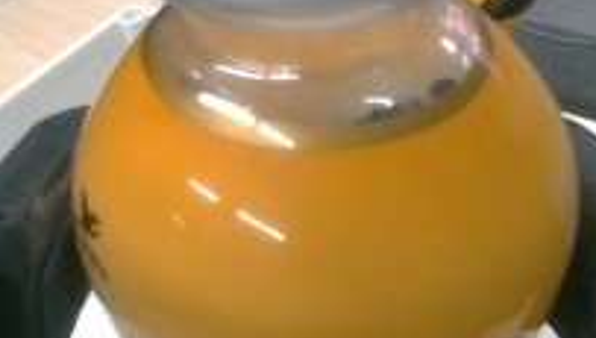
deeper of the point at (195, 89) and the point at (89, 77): the point at (89, 77)
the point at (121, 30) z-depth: 35.3cm
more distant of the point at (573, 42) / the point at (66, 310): the point at (573, 42)
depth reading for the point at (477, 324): 6.9cm
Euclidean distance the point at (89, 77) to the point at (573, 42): 138.2cm
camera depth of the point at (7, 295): 7.0cm
